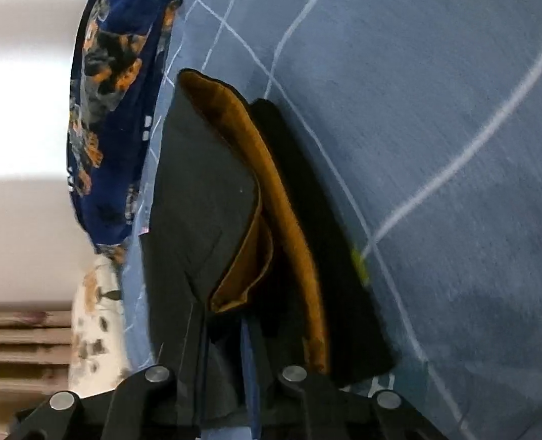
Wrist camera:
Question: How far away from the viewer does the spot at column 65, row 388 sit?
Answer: 35 in

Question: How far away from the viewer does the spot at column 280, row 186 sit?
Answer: 5 in

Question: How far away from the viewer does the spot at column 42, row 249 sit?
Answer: 33 in

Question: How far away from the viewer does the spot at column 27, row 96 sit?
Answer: 19 in

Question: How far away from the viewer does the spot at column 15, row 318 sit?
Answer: 37 in

